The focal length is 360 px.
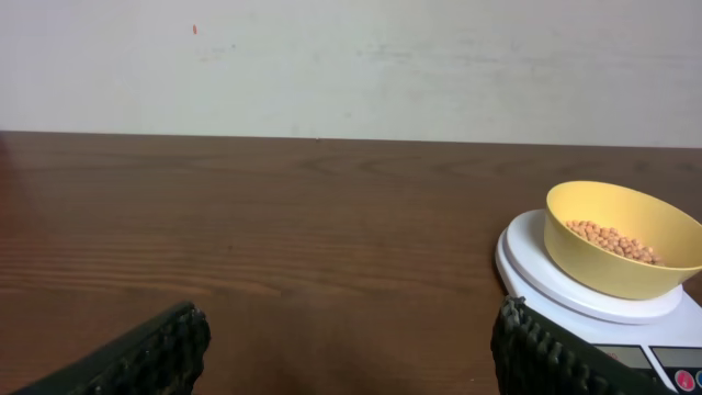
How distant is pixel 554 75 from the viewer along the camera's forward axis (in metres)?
0.58

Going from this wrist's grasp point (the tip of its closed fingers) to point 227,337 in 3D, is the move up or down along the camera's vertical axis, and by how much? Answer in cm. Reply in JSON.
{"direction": "down", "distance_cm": 7.5}

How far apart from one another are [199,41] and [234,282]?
0.39 meters

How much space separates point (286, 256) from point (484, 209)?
25.4cm

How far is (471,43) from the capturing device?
1.802 ft

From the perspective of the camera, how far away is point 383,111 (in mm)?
600

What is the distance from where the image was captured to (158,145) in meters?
0.56

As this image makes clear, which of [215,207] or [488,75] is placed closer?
[215,207]

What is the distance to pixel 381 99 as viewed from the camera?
0.59m

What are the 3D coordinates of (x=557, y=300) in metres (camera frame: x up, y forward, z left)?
(-0.083, 0.288, -0.165)

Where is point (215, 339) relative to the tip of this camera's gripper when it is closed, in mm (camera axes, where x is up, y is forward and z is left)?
(-76, 180, 107)

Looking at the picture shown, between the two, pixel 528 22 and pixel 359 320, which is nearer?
pixel 359 320

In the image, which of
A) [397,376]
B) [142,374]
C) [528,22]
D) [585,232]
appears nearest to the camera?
[142,374]

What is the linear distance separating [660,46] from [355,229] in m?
0.59

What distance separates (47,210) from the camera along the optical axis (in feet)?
1.33

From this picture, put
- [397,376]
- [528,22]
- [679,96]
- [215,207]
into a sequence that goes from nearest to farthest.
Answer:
[397,376] < [215,207] < [528,22] < [679,96]

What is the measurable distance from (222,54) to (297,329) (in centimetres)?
44.1

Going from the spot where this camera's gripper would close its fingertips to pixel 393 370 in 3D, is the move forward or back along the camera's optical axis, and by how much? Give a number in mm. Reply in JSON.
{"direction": "forward", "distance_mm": 166}

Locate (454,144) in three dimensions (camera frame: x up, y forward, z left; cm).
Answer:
(9.4, 62.6, -17.6)

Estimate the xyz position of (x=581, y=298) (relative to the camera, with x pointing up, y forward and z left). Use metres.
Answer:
(-0.080, 0.281, -0.181)

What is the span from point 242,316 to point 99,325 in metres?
0.11

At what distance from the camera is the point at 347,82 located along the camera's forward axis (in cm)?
57.2

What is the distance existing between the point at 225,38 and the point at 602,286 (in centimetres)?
55.5

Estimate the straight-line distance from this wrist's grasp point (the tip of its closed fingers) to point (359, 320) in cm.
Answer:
21.4

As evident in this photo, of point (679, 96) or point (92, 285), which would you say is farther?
point (679, 96)

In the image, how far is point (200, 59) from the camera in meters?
0.54

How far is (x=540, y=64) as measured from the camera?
22.50 inches
